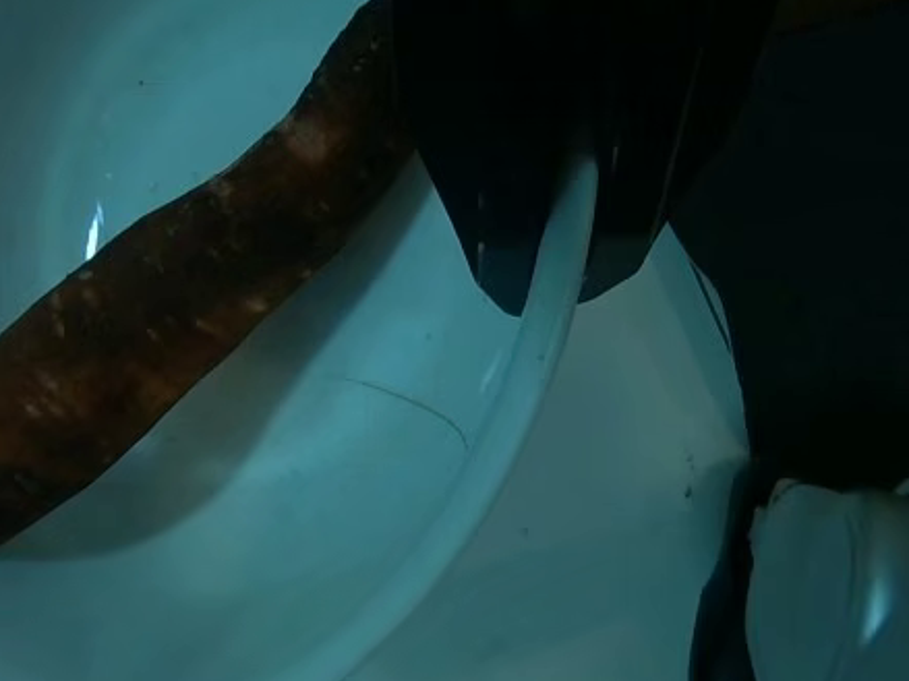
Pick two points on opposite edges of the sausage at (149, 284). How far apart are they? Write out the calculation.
True size ~ 2.4 cm
Edge pixels: (112, 243), (218, 361)
Size in pixels = sqrt((218 - 112)**2 + (361 - 243)**2) = 159 px
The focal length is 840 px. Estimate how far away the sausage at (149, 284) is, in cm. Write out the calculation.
Distance from the camera = focal length * true size / size in pixels = 840 * 2.4 / 159 = 12.7 cm
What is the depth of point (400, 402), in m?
0.130
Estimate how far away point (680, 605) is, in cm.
58.9
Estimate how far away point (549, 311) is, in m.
0.076
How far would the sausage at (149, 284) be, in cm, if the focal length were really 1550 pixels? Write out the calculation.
Distance from the camera = focal length * true size / size in pixels = 1550 * 2.4 / 159 = 23.4 cm
